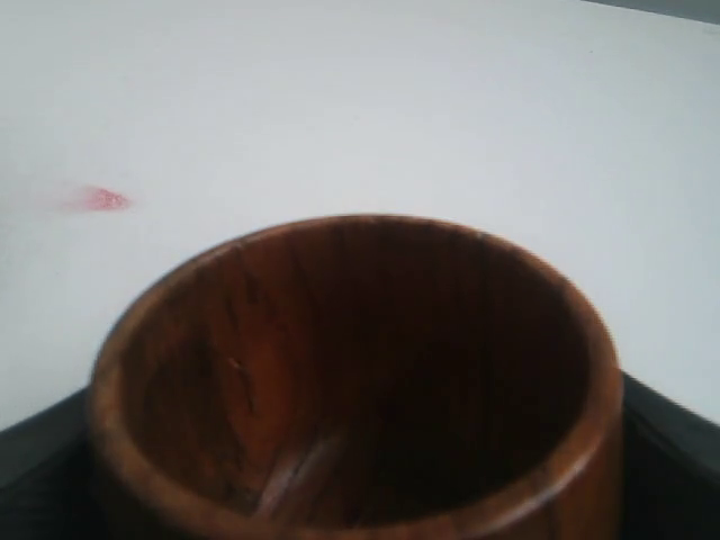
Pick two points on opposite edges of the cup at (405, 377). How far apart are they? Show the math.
Real size ≈ 7.4 cm
Edges: (92, 377), (621, 377)
Size in pixels = 621 − 92 = 529 px
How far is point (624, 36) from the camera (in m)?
0.383
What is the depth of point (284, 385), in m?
0.117
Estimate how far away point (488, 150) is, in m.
0.268
